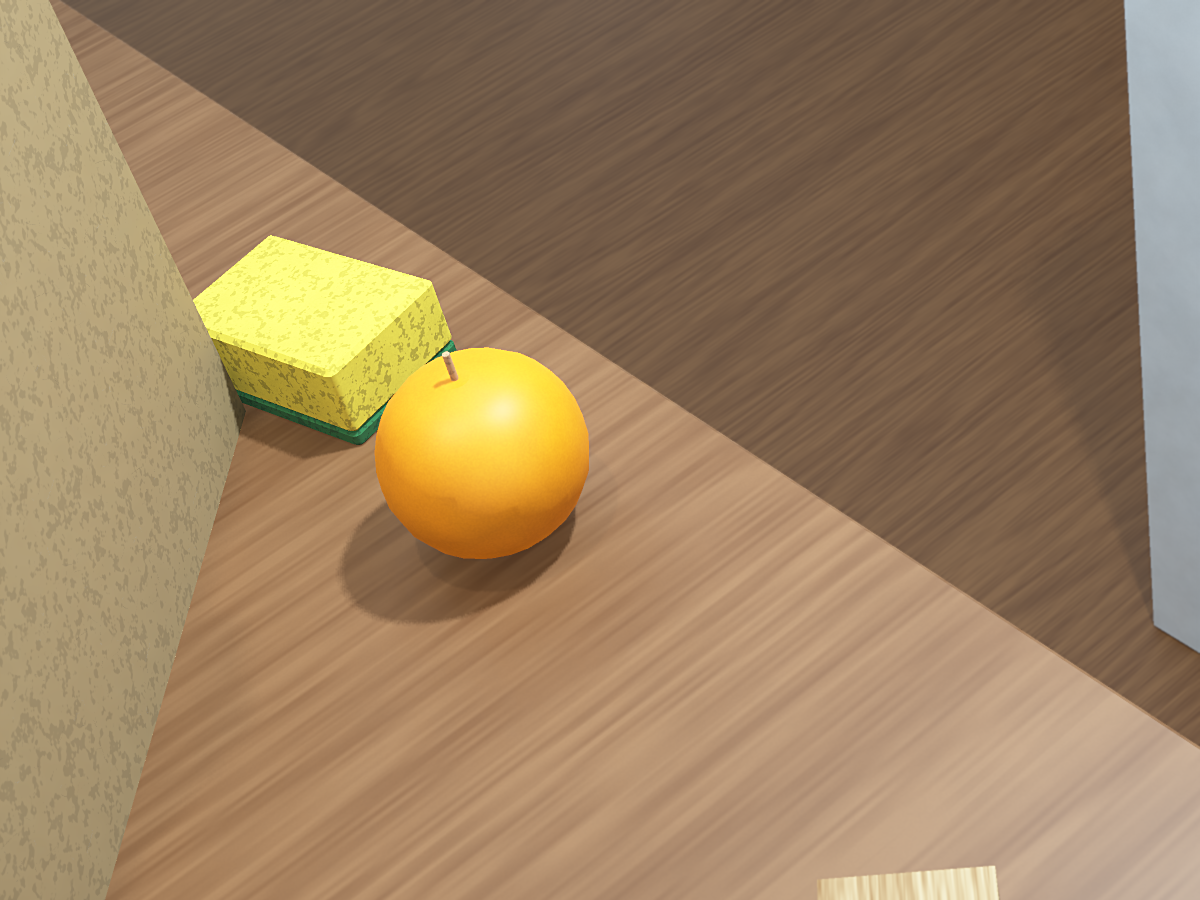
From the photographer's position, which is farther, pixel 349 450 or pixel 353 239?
pixel 353 239

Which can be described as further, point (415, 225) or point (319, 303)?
point (415, 225)

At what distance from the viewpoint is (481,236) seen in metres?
2.249

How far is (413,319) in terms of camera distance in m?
0.661

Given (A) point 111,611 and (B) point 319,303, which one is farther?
(B) point 319,303

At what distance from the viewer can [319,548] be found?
62.2 cm

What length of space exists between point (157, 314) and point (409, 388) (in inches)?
4.27

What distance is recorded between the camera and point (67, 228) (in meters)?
0.567

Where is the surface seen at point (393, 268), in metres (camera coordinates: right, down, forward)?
(-0.085, -0.075, 0.740)

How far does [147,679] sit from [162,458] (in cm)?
7.9

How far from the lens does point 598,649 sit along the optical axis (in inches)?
21.90

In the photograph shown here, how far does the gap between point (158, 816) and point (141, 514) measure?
101 millimetres

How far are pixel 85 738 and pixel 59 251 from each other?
0.493 feet

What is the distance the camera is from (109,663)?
55.2cm

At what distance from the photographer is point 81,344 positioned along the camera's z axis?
0.565 m

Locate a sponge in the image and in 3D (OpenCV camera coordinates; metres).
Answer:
[321, 334], at (-0.101, -0.042, 0.654)

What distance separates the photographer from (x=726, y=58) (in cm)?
243.1

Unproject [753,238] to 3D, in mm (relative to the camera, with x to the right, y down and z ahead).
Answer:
(180, -248, 2111)
